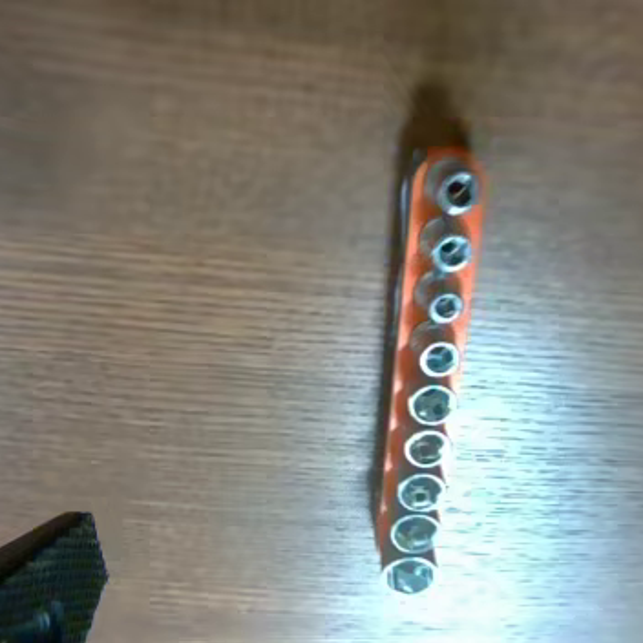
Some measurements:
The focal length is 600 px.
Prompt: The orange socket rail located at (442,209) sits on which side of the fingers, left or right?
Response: Looks like right.

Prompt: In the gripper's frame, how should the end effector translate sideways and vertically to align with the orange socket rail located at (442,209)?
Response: It's 1.3 cm to the right and 4.2 cm up in the gripper's frame.

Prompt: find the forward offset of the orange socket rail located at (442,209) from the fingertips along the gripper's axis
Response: Close to 5.3 cm.

